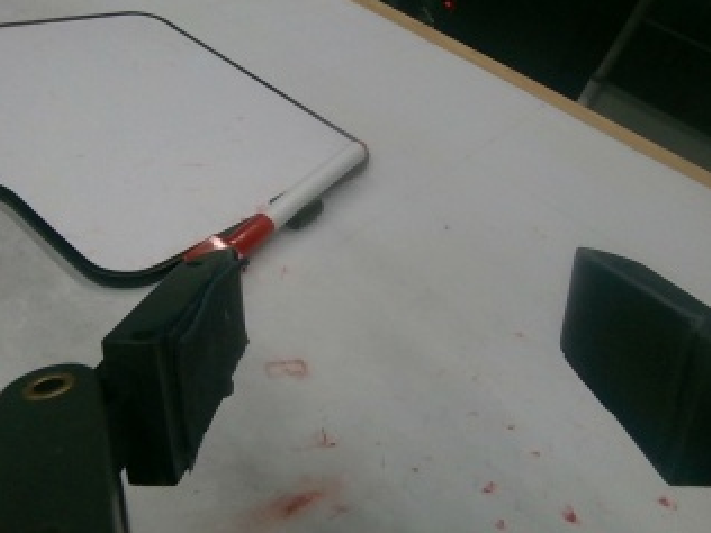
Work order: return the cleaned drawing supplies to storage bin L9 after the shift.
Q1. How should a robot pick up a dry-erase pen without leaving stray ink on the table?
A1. Grip it gently around the middle of its barrel and keep the tip off the surface.

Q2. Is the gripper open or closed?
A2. Open

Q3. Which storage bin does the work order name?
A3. Bin L9

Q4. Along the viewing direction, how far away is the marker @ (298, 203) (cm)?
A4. 22.4

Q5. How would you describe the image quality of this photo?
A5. Slightly soft and grainy

